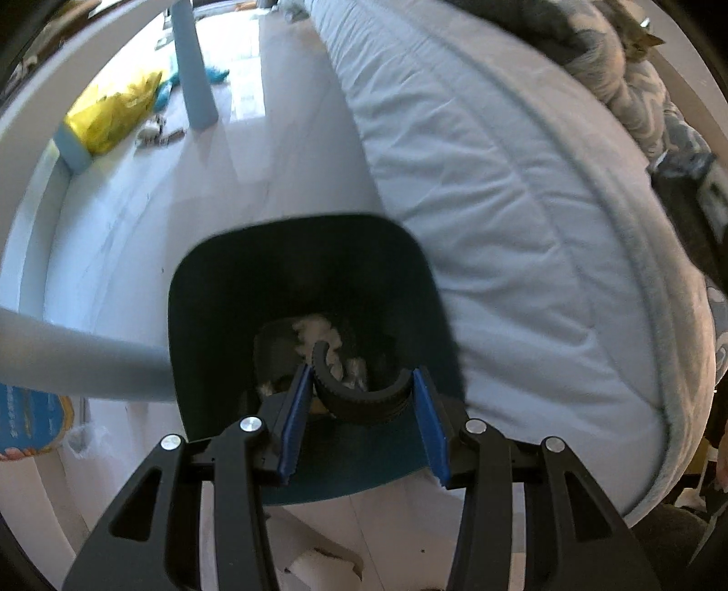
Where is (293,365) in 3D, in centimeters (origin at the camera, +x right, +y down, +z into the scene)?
(-11.3, 10.6, 44.4)

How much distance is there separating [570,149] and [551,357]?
0.443 ft

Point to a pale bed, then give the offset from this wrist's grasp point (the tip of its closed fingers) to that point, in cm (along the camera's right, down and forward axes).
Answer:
[500, 204], offset (9.9, -10.4, 4.3)

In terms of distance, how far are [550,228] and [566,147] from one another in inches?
2.27

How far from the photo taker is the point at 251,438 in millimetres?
68

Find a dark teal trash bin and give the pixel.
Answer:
(218, 291)

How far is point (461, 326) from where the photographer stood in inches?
8.73

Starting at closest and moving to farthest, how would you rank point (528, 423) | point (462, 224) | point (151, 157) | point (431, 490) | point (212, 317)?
1. point (528, 423)
2. point (462, 224)
3. point (212, 317)
4. point (431, 490)
5. point (151, 157)

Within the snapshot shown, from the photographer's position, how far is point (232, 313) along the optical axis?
1.049ft

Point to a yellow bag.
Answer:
(108,113)

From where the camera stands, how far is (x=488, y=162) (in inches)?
6.89

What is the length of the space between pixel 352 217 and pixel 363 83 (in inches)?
10.27

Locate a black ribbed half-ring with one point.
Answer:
[364, 405]

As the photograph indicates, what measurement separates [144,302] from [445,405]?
56.5 cm

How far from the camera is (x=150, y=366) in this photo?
0.756 ft

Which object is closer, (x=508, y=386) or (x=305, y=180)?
(x=508, y=386)

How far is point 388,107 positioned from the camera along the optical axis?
274mm

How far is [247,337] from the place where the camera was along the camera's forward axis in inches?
16.26

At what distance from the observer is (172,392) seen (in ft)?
0.899

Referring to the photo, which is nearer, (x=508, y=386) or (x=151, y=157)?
(x=508, y=386)

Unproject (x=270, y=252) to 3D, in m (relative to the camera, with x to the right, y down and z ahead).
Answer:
(-0.086, -0.046, 0.252)
